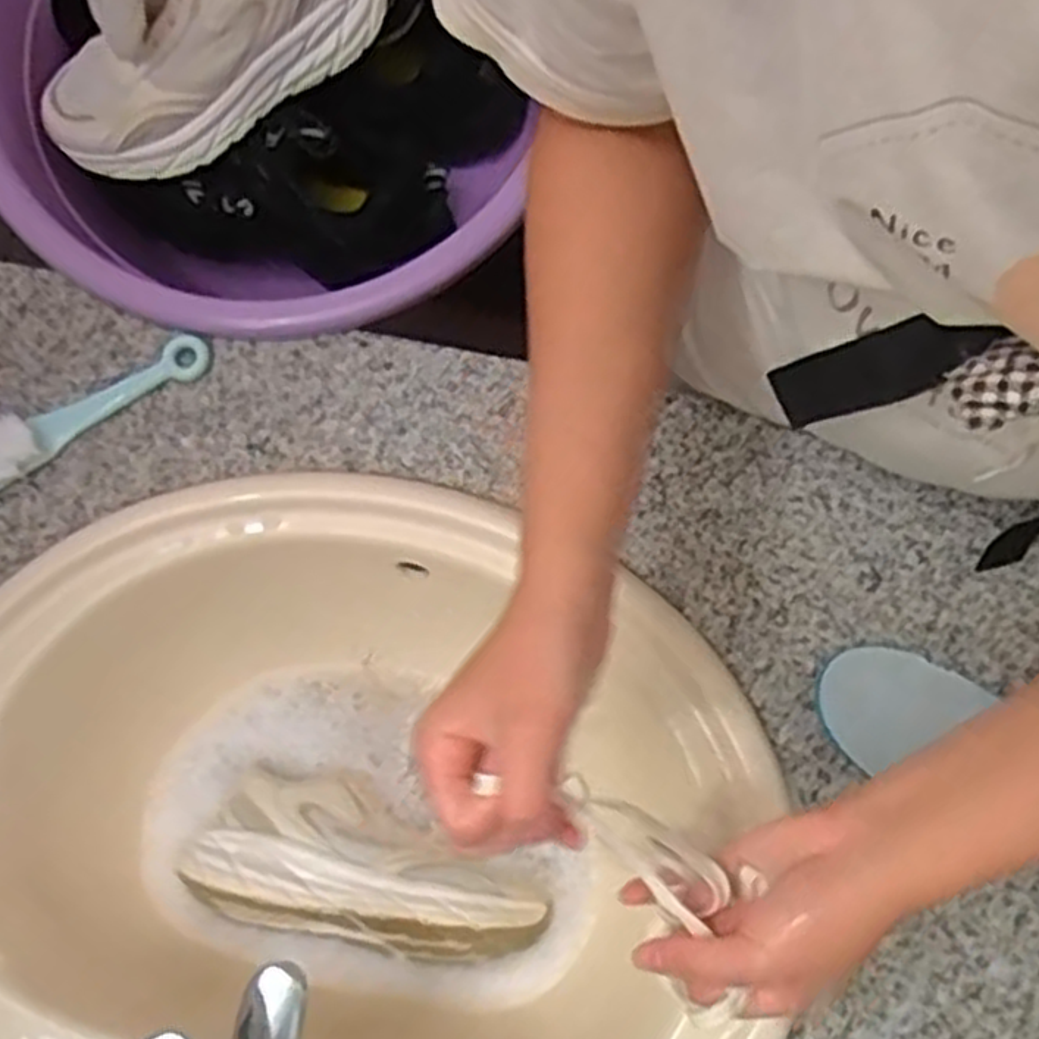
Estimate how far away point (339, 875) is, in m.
0.612
